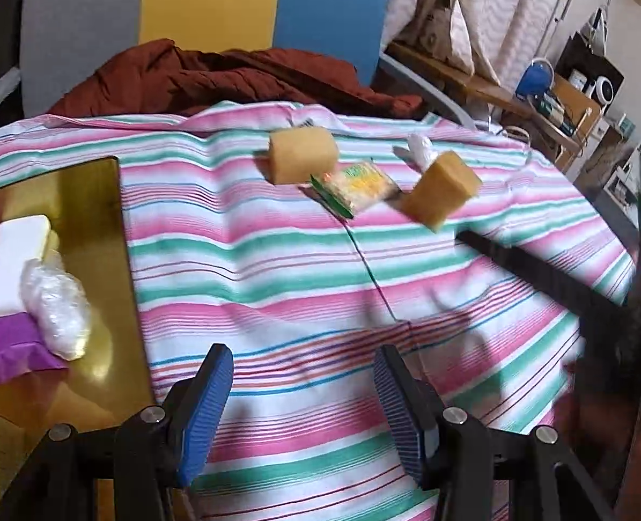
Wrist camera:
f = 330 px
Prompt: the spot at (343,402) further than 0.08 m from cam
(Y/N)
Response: Y

